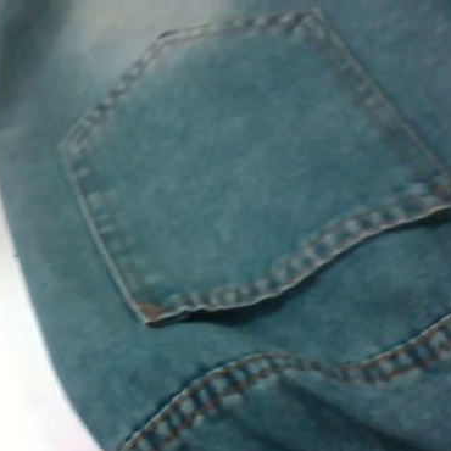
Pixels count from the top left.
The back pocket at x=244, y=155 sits 0.27 metres from the camera.
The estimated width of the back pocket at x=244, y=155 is 0.12 metres.
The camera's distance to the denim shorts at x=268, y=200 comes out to 0.26 metres.
